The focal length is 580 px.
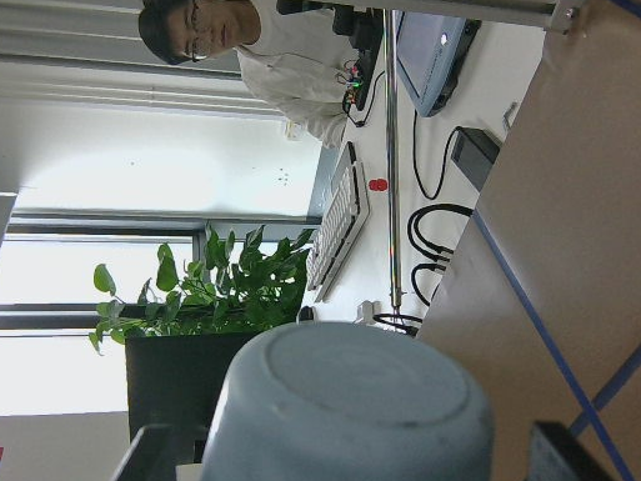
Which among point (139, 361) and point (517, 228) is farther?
point (139, 361)

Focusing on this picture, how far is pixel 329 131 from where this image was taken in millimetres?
1633

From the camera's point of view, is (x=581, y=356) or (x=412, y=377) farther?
(x=581, y=356)

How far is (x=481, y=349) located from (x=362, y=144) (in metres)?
0.673

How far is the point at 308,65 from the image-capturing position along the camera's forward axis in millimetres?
1528

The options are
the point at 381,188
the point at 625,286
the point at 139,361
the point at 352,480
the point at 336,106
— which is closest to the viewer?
the point at 352,480

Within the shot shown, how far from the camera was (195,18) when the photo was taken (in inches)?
55.19

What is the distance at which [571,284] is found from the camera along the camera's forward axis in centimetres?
46.9

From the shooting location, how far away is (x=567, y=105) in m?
0.472

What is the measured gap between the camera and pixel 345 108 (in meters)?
1.244

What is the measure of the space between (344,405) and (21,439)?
2.786 m

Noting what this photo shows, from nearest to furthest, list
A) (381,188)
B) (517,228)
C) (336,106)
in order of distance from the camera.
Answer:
(517,228) < (381,188) < (336,106)

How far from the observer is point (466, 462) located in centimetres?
10.5

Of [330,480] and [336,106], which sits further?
[336,106]

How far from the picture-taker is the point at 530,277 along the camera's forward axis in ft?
1.706

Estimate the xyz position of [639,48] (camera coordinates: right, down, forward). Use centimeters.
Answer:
(21.9, -13.3, 40.2)

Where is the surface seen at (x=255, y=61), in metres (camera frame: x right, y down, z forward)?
(-0.175, -0.480, 1.547)

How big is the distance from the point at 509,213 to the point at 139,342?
0.619 metres

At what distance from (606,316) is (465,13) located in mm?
247

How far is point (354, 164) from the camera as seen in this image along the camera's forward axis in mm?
1199

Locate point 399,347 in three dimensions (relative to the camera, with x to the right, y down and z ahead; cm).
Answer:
(1.7, 2.3, 12.8)

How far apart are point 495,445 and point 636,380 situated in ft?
0.665

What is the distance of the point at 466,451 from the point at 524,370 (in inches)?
18.10
